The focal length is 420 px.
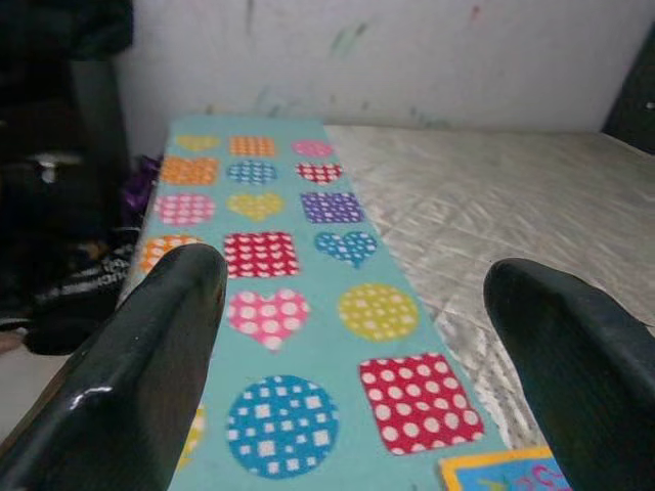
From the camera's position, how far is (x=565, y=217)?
3.318 feet

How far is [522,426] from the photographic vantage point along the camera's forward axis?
519 mm

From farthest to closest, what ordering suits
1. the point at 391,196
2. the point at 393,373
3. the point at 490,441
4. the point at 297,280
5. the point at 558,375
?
1. the point at 391,196
2. the point at 297,280
3. the point at 393,373
4. the point at 490,441
5. the point at 558,375

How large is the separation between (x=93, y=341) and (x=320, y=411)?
47.1cm

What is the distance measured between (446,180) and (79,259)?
977mm

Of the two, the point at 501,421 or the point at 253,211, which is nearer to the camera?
the point at 501,421

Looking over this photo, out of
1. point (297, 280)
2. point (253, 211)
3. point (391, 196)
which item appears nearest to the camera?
point (297, 280)

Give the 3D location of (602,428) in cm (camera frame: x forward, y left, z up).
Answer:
(6.5, -4.2, -2.8)

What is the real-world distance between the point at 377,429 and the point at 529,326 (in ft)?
1.472

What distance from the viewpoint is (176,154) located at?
1018mm

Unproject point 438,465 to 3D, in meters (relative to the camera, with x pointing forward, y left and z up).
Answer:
(0.457, -0.115, -0.243)

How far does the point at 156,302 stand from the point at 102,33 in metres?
1.007

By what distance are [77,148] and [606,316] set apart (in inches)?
43.30

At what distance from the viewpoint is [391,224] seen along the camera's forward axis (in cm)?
88.9

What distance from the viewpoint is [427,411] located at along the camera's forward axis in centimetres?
51.3

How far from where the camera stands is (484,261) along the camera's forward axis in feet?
2.660

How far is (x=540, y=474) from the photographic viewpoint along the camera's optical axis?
46.1 centimetres

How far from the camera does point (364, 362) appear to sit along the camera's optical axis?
56.7cm

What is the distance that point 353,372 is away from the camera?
0.551m

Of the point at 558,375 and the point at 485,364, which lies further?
the point at 485,364

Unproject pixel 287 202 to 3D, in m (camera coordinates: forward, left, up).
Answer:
(0.907, 0.100, 0.092)

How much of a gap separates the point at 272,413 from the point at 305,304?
7.71 inches

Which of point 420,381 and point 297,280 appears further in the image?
point 297,280
